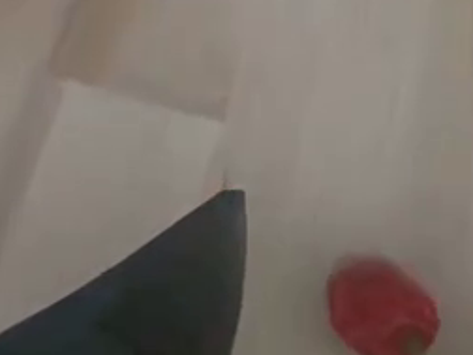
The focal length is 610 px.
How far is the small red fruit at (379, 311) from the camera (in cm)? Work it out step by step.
Real size ≈ 2.7 cm
Opposite edges: (337, 269), (421, 352)
Size in the image = √((421 - 337)² + (352 - 269)²) = 118 px
Distance from the camera = focal length × real size / size in the image = 610 × 2.7 / 118 = 14.0 cm
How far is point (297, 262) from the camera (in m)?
0.151
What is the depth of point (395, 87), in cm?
16.5
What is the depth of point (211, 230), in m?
0.086
